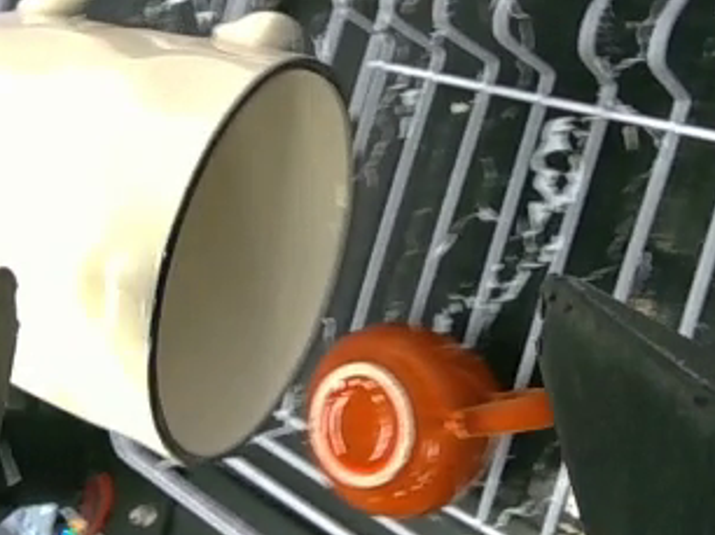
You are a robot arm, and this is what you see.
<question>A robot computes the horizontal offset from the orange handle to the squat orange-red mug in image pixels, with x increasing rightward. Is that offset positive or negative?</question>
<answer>Negative</answer>
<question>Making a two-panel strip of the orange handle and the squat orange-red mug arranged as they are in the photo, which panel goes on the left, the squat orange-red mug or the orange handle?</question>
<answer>The squat orange-red mug</answer>
